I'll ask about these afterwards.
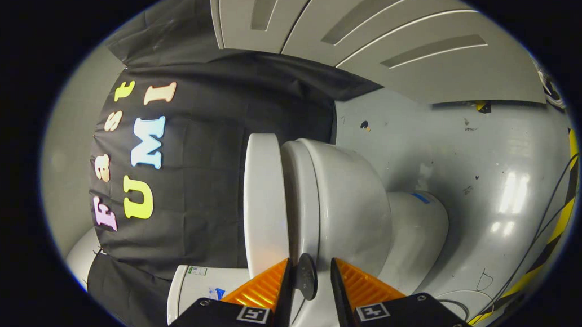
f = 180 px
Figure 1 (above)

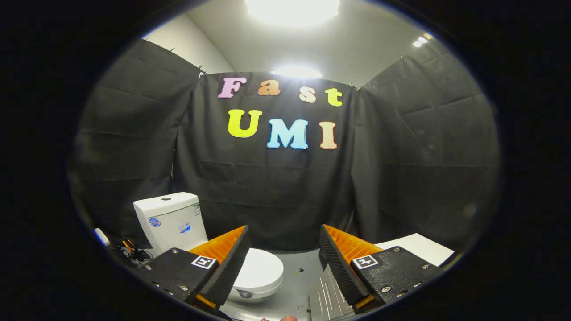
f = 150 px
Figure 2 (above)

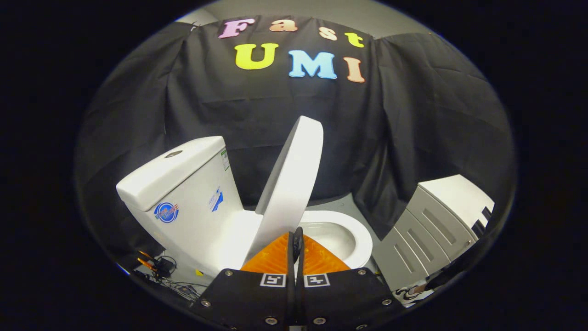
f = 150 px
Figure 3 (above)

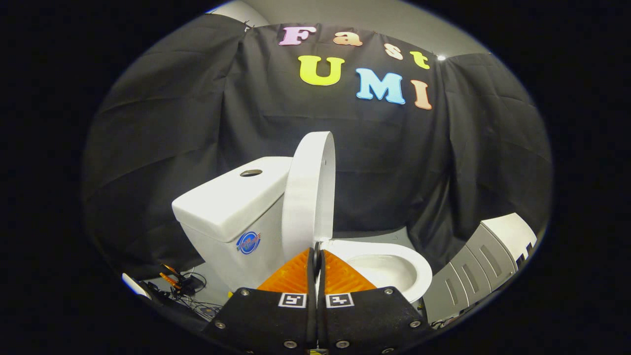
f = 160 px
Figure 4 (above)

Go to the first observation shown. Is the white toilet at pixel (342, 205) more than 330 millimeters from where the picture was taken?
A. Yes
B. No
B
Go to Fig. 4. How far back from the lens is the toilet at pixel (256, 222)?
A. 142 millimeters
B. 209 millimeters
B
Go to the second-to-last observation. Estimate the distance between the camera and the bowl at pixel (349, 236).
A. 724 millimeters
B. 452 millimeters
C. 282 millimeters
B
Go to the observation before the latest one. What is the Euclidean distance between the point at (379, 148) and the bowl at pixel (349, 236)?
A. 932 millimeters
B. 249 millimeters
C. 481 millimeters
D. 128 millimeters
A
